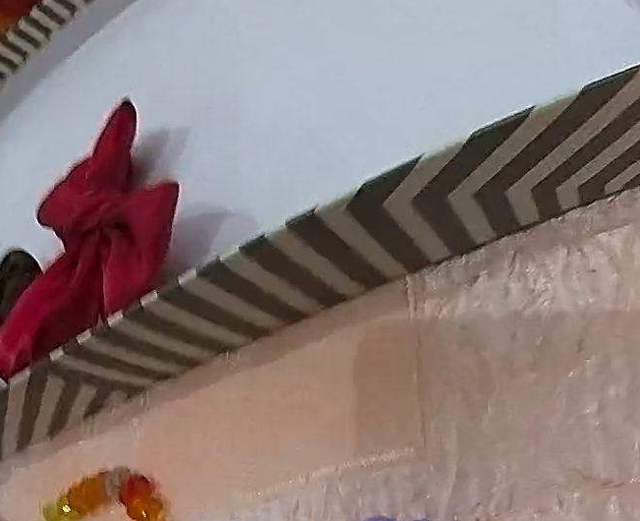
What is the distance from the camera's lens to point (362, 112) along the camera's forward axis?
0.168 metres

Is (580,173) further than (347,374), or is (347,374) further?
(347,374)

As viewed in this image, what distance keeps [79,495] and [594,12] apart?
200mm

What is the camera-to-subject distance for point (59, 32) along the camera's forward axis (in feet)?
0.959

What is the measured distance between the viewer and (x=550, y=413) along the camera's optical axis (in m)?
0.109

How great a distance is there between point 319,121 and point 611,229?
8.8 cm

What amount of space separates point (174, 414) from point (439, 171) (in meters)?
0.096

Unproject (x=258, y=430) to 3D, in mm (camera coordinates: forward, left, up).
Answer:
(139, 14, -40)

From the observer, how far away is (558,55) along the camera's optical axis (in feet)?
0.471

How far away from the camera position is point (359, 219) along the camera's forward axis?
0.380ft

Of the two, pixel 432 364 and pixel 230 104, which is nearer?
pixel 432 364

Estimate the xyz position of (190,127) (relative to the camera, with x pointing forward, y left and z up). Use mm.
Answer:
(209, 43, 49)

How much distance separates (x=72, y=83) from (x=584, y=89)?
0.263 meters

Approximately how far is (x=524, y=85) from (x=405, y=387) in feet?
0.272

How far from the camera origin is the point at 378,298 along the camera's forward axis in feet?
0.459

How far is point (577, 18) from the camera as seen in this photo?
14.6 cm

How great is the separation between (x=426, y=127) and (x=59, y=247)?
14.8 centimetres

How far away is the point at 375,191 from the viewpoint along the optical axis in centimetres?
10.9

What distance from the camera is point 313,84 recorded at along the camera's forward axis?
184 millimetres

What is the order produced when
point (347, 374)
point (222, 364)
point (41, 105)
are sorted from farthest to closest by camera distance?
point (41, 105) → point (222, 364) → point (347, 374)

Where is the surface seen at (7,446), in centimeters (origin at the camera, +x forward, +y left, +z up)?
(17.9, 10.7, -5.9)

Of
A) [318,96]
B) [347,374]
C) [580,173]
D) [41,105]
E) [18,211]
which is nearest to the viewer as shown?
[580,173]

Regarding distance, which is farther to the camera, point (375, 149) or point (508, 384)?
point (375, 149)
